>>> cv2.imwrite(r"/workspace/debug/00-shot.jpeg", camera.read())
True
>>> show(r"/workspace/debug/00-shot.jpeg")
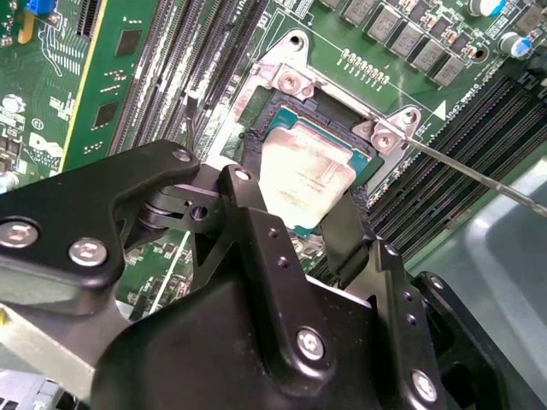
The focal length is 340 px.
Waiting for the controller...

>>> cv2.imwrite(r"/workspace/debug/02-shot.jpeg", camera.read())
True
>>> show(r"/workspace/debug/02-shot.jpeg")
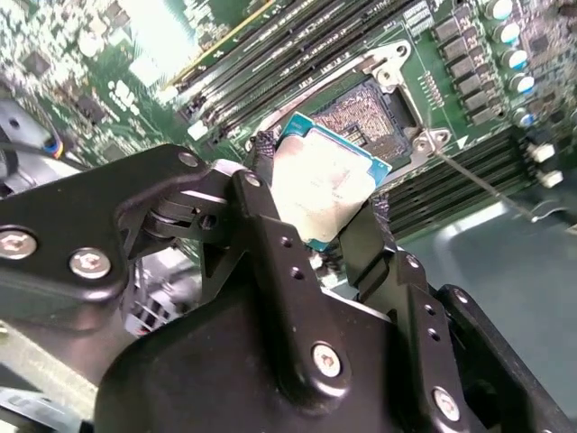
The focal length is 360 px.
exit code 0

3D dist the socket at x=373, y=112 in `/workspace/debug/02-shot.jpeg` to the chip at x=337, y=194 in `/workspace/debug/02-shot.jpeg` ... 73 millimeters
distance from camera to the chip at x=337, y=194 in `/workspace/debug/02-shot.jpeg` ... 145 millimeters
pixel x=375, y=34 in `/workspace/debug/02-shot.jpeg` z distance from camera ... 174 millimeters
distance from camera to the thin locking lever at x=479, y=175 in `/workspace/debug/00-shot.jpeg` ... 102 millimeters
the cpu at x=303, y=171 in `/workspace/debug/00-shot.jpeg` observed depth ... 144 millimeters
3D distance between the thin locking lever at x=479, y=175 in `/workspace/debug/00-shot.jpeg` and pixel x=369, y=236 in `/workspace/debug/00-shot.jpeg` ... 40 millimeters
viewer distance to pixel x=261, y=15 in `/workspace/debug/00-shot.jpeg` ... 122 millimeters
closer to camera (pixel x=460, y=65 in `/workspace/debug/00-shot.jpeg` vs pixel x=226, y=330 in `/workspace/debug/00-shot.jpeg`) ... pixel x=226, y=330 in `/workspace/debug/00-shot.jpeg`
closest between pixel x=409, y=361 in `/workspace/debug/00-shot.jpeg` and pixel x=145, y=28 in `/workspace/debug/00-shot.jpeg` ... pixel x=409, y=361 in `/workspace/debug/00-shot.jpeg`
